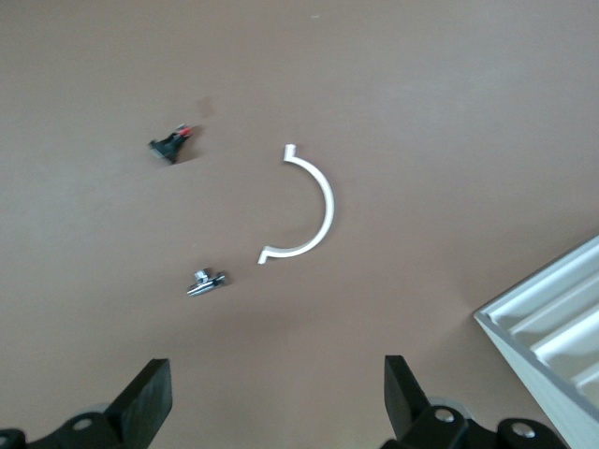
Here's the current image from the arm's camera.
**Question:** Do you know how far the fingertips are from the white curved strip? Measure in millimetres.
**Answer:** 431 millimeters

